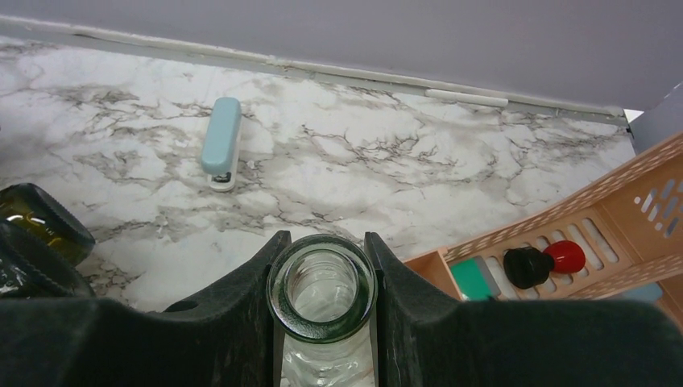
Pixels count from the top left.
Query: For this image, determine the depth of point 441,276. Use inches. Format: JSON
Result: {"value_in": 11}
Query: How far is point 266,369 from point 579,77 in inches? Format: JSON
Result: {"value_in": 23}
Query: Does point 641,210 lie beyond 20 in of the camera? Format: JSON
Result: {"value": false}
Query: How much farther than point 266,369 is point 579,77 from the camera in inches? Format: JSON
Result: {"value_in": 16}
